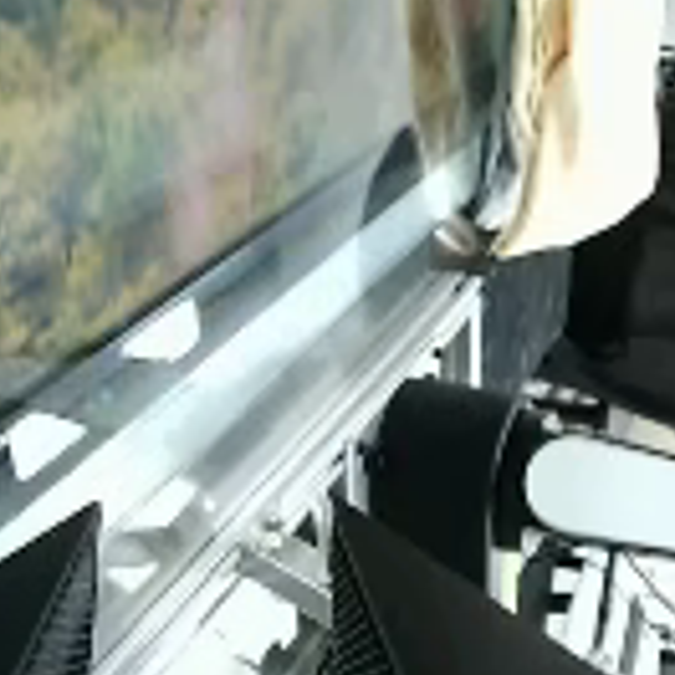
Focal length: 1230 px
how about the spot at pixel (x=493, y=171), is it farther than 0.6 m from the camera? yes
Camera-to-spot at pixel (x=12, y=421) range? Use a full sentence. From the viewpoint of this photo, the spot at pixel (x=12, y=421) is 0.422 m away.
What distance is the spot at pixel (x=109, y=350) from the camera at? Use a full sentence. Seen from the camera, the spot at pixel (x=109, y=350) lies at a depth of 0.475 m.
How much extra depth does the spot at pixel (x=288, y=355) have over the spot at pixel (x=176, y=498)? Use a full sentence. In this image, the spot at pixel (x=288, y=355) is behind the spot at pixel (x=176, y=498) by roughly 0.089 m.
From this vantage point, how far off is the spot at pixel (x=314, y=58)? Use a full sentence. The z-distance from the camera to the spot at pixel (x=314, y=58) is 0.603 m.
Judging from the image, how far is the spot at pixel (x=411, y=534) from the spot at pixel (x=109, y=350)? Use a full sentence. The real-world distance between the spot at pixel (x=411, y=534) and the spot at pixel (x=109, y=350) is approximately 0.286 m.
